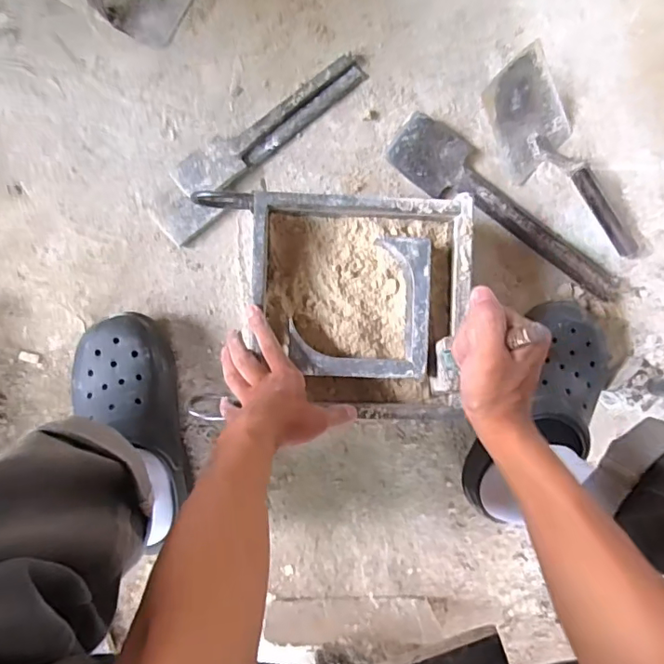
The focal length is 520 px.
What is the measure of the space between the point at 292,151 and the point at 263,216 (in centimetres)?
18.8

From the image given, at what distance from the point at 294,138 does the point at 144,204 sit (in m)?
0.21

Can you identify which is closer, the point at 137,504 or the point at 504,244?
the point at 137,504

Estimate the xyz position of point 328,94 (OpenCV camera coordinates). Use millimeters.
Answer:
(-4, -308, 680)

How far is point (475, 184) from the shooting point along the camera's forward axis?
66.4 centimetres

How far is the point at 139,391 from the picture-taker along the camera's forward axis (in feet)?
1.89

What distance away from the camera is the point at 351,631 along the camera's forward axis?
56.3cm

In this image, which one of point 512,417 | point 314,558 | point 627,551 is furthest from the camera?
point 314,558

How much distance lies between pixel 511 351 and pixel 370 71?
485mm

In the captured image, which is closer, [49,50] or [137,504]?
[137,504]

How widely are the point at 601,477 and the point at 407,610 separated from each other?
27.4 cm

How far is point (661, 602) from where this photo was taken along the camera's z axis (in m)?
0.31

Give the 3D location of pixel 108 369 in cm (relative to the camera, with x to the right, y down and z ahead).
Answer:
(-24.9, 4.2, 58.4)

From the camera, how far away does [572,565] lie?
0.34m

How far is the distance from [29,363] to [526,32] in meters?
0.77

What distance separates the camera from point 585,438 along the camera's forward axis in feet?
1.88

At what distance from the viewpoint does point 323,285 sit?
0.58m

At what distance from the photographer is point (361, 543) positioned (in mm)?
649

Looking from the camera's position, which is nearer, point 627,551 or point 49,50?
point 627,551

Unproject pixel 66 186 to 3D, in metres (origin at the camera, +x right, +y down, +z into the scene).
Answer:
(-0.334, -0.183, 0.659)

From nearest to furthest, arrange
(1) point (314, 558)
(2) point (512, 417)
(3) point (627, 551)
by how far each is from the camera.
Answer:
(3) point (627, 551)
(2) point (512, 417)
(1) point (314, 558)

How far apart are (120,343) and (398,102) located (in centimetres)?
46.3

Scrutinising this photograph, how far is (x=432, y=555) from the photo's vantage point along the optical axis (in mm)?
654
